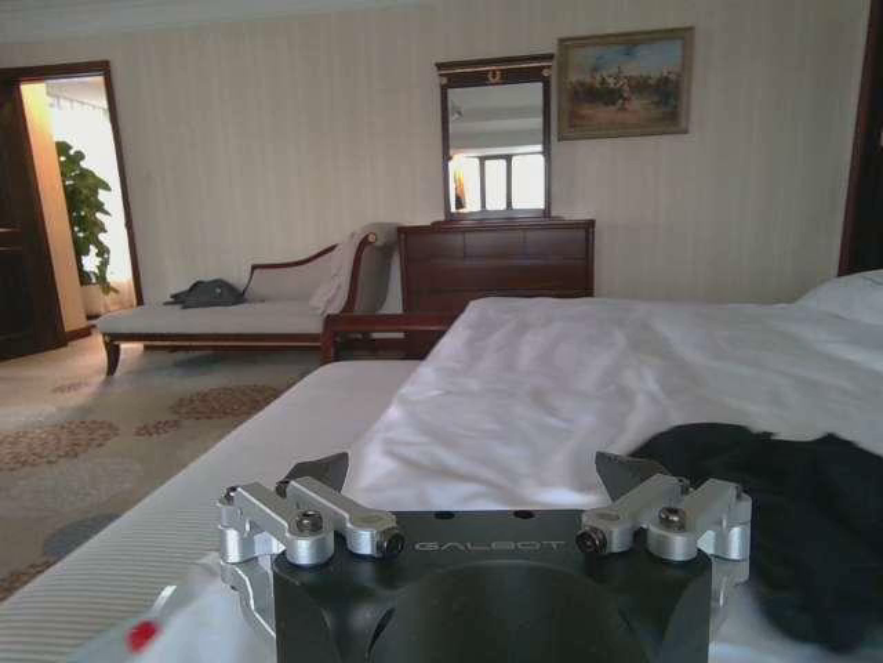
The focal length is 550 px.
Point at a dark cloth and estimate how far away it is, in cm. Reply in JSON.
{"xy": [207, 293], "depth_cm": 360.8}
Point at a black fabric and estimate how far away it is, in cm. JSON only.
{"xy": [842, 500], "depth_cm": 46.2}
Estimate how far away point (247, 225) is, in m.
3.804
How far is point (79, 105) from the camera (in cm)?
401.5
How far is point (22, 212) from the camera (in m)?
3.936
